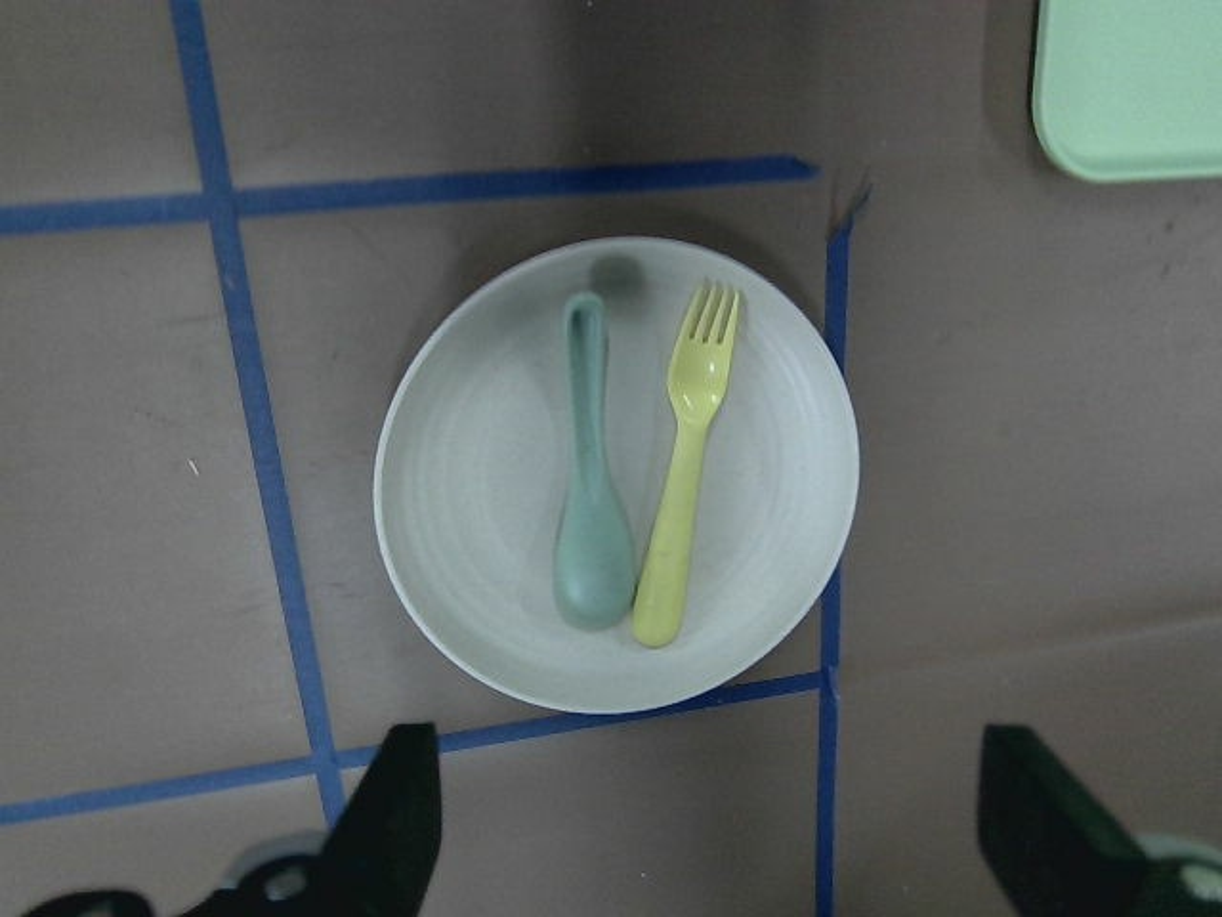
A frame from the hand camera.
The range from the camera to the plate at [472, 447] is 36.6 centimeters.
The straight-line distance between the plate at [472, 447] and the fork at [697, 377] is 9.6 centimeters.
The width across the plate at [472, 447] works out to 20.3 centimeters.
